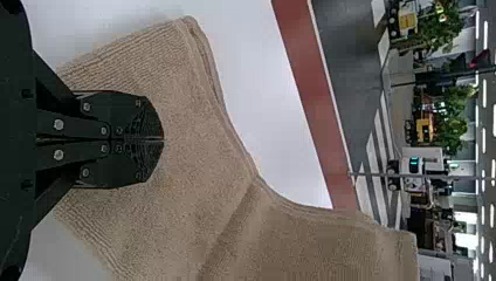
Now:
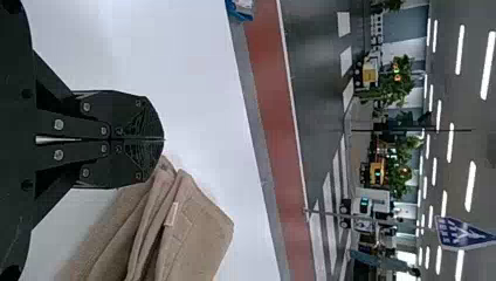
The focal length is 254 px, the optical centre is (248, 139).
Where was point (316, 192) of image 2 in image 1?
[360, 155]
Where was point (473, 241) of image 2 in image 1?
out of view
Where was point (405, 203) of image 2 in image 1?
[460, 160]
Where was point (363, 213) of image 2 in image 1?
[413, 173]
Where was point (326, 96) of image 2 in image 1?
[359, 54]
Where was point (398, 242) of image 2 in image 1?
[455, 202]
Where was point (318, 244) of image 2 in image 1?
[367, 209]
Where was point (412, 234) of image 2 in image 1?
[471, 193]
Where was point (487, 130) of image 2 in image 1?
out of view
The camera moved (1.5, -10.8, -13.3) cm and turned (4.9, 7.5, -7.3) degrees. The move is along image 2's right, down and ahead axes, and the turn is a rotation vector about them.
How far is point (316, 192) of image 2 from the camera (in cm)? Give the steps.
Match in image 1: (360, 155)
Lens distortion: small
Without the rotation = (360, 155) rotated by (-4.9, -7.5, 7.3) degrees = (319, 187)
Parallax in y = 187 - 192 = -5 px, too small to triangulate
Depth: about 421.5 cm
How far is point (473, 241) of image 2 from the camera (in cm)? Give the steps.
Match in image 1: out of view, so can't triangulate
Depth: about 254.7 cm
